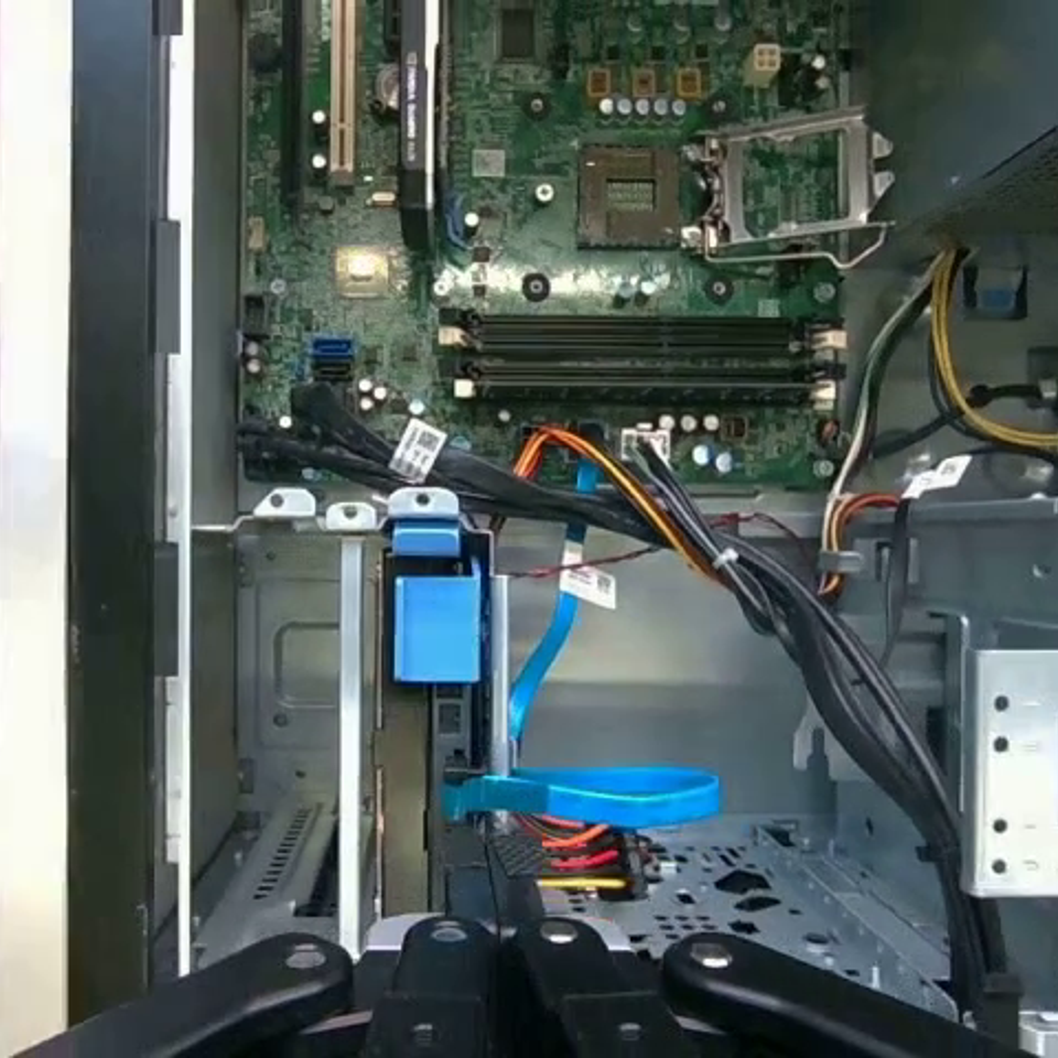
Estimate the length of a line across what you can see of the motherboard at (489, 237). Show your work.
Real span ≈ 22.3 cm
Edges: (245, 233), (794, 244)
Span in pixels = sqrt((794 - 245)^2 + (244 - 233)^2) = 549 px
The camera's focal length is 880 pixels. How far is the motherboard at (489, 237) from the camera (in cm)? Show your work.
Depth = focal length * real span / span in pixels = 880 * 22.3 / 549 = 35.7 cm
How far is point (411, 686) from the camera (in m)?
0.22
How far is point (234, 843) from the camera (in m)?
0.32
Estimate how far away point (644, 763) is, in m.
0.38
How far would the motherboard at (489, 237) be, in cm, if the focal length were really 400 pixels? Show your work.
Depth = focal length * real span / span in pixels = 400 * 22.3 / 549 = 16.2 cm
